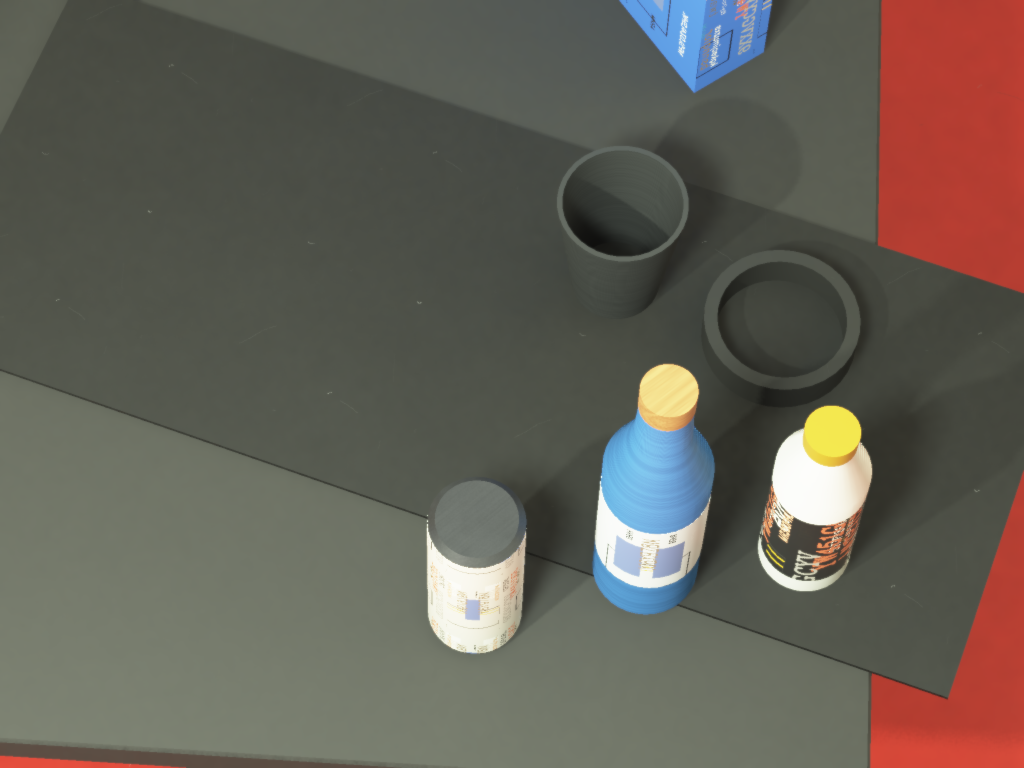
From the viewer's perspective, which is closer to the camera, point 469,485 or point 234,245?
point 469,485

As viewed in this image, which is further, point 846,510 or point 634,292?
point 634,292

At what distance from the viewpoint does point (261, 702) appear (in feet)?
6.207

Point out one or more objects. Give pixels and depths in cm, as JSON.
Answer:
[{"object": "cup", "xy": [620, 222], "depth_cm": 199.9}]

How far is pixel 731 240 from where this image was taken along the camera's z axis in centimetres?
202.2

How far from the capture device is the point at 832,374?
1958mm

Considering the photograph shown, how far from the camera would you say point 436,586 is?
6.041ft

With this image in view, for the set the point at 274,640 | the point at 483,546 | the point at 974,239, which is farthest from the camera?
the point at 974,239

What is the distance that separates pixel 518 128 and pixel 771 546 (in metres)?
0.325

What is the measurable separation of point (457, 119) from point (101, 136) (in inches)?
8.51

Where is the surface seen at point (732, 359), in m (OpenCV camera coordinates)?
(0.128, -0.014, 1.961)

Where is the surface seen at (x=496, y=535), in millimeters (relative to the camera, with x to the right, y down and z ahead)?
(-8, 80, 1793)

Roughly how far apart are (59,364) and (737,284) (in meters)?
0.402

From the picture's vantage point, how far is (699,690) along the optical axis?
74.80 inches

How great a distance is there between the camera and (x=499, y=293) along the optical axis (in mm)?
2004

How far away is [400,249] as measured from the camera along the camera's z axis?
2015 mm

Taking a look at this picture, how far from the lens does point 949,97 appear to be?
278.5cm

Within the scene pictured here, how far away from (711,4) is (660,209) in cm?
12.6
